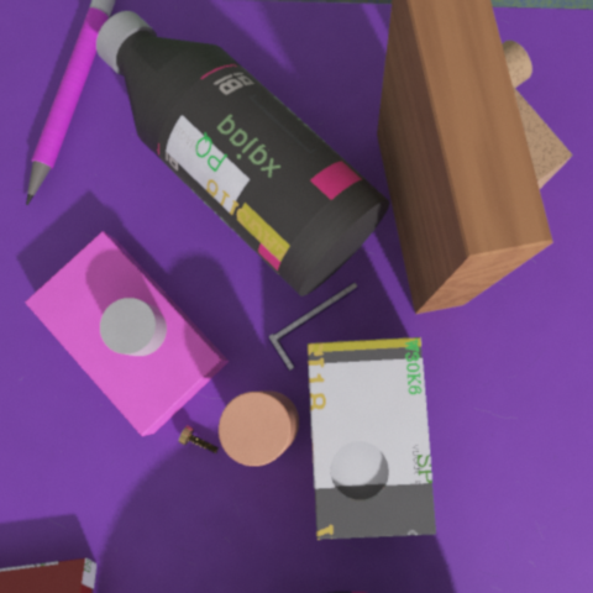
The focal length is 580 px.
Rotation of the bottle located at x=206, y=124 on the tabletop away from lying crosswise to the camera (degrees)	45
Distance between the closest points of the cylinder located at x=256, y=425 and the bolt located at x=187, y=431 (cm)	1.2
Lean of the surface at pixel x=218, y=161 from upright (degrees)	61
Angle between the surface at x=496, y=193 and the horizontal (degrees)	0
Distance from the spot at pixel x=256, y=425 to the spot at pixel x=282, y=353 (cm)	5.6
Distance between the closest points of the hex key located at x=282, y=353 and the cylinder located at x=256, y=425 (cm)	1.2
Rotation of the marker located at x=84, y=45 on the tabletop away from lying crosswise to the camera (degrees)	73
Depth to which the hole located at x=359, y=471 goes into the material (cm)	0.4
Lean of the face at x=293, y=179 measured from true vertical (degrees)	87
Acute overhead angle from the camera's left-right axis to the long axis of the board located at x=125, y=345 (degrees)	46
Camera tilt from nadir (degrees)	10
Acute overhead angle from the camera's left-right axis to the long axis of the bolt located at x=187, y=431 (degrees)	25
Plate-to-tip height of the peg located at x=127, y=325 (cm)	1.8
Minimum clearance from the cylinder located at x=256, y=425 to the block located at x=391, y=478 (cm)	0.9
